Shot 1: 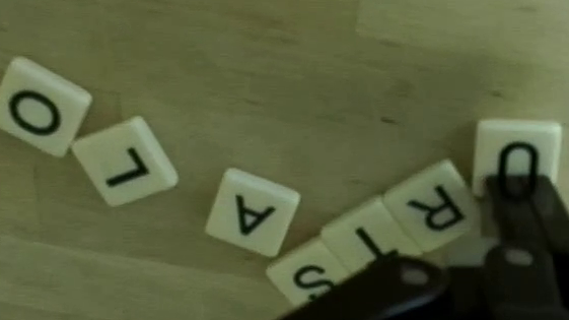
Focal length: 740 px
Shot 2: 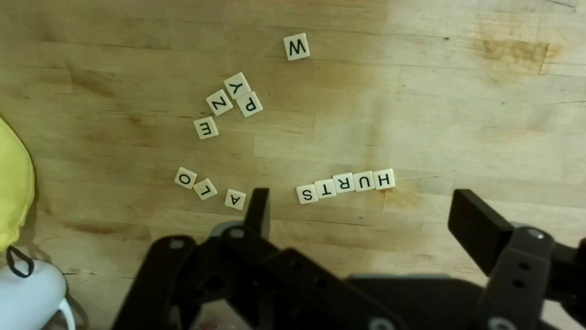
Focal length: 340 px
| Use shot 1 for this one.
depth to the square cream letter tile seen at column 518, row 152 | 162 mm |
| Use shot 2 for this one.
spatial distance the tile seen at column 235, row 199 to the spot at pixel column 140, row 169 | 102 mm |
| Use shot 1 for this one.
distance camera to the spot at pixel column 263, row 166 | 179 mm |
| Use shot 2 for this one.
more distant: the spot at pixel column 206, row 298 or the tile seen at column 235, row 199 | the tile seen at column 235, row 199 |
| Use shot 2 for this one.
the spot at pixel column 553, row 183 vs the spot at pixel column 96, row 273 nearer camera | the spot at pixel column 553, row 183 |
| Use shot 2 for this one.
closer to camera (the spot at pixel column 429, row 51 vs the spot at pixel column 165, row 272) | the spot at pixel column 165, row 272 |
